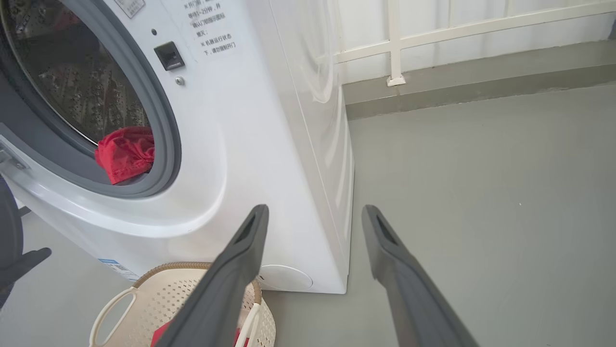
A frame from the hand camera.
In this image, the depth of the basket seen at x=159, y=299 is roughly 49 centimetres.
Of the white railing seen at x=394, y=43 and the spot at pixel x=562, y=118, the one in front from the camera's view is the spot at pixel x=562, y=118.
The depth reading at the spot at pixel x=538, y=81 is 82 centimetres.
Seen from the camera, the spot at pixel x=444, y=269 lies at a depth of 47 centimetres.
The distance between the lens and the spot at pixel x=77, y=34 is 49 centimetres.
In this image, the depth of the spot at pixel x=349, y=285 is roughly 50 centimetres.
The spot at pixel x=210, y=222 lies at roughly 36 centimetres from the camera.
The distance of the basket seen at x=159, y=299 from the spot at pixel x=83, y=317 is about 34 centimetres.
